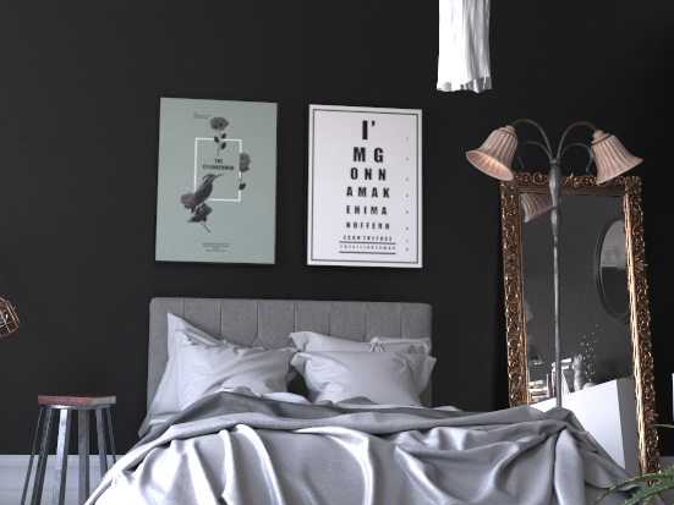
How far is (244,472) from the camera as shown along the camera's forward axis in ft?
13.7

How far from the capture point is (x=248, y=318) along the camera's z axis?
6754mm

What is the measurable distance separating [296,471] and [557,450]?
1071 mm

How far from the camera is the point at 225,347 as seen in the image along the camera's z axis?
6.35 meters

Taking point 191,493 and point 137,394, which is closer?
point 191,493

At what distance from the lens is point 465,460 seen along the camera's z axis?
4361mm

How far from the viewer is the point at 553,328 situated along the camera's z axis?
720 centimetres

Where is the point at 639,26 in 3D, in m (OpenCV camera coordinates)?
(2.10, -1.58, 7.62)

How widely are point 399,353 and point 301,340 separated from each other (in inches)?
24.7

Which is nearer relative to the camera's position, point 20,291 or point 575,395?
point 20,291

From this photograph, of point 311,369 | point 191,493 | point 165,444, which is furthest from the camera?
point 311,369

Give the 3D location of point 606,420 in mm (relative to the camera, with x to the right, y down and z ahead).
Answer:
(1727, 1074, 7166)

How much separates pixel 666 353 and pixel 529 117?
72.0 inches

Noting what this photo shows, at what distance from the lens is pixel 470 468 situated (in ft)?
14.3

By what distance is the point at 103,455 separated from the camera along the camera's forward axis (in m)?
5.98

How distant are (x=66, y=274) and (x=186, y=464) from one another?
2.86m

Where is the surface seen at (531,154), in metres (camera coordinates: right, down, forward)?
(1.31, -0.66, 7.39)

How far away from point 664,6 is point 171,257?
387 centimetres

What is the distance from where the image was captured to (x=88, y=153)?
268 inches

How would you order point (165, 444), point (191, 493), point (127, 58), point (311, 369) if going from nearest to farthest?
point (191, 493), point (165, 444), point (311, 369), point (127, 58)

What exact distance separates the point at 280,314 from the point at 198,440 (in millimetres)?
2458

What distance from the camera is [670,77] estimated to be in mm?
7634

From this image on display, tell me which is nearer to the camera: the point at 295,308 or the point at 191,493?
the point at 191,493
